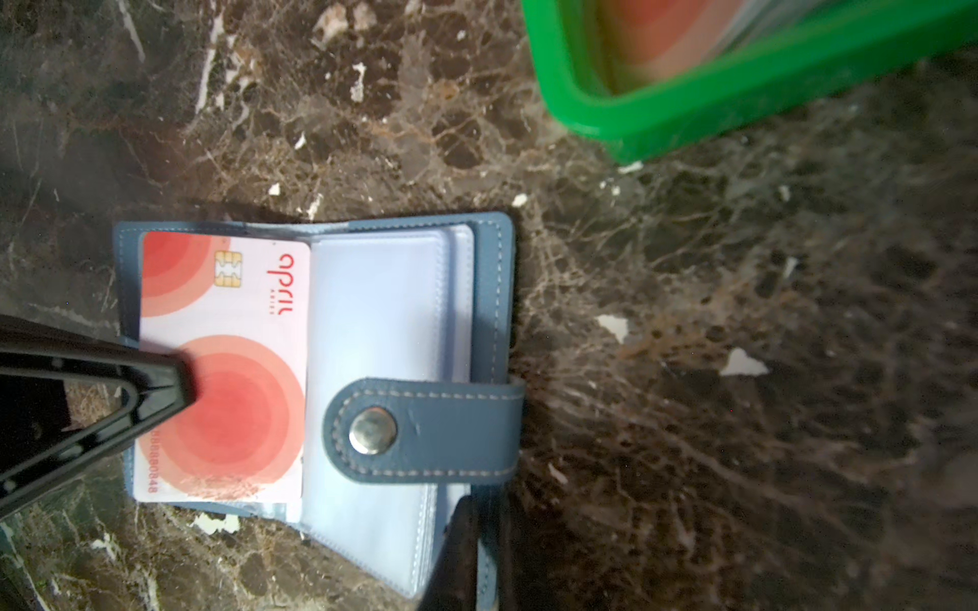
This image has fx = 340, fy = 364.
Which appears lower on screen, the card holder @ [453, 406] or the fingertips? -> the fingertips
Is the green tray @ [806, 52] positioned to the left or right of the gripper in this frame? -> right
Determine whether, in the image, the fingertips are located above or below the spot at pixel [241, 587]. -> above
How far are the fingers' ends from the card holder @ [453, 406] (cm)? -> 3.8
